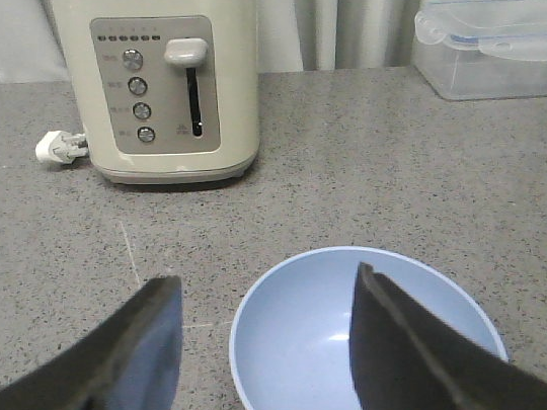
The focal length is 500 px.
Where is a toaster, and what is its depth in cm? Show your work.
Pixel: (159, 46)
Opposite edges: (72, 79), (257, 74)
Apparent size = sqrt((257 - 72)^2 + (79 - 74)^2) = 185 px
Physical size ≈ 13.9 cm
Depth = focal length * physical size / apparent size = 500 * 13.9 / 185 = 37.6 cm
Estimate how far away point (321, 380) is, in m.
0.285
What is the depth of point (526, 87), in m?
0.562
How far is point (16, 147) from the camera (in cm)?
50.5
